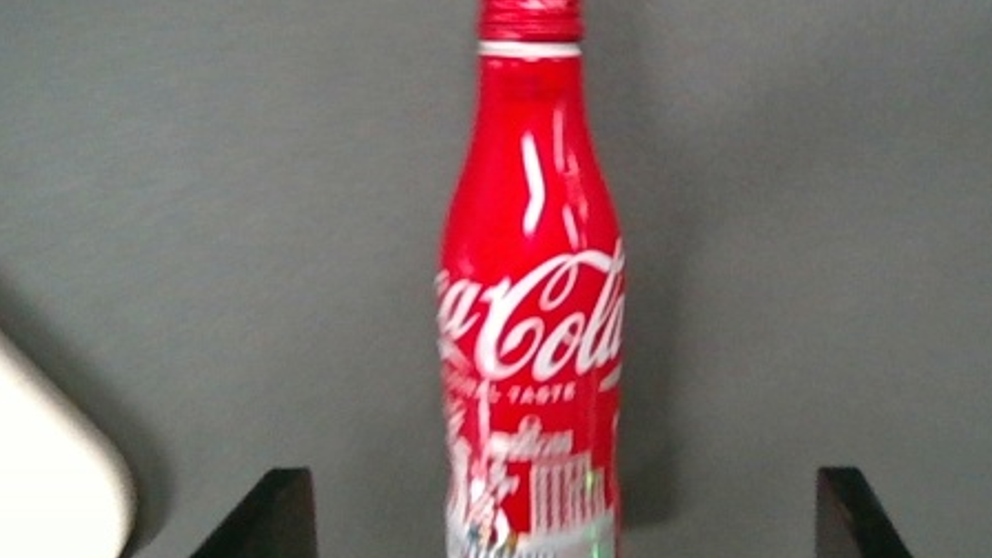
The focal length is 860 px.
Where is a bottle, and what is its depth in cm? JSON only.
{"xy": [534, 255], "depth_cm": 19.3}
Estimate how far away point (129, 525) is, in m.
0.272
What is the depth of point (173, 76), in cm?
24.7
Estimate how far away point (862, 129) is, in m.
0.256
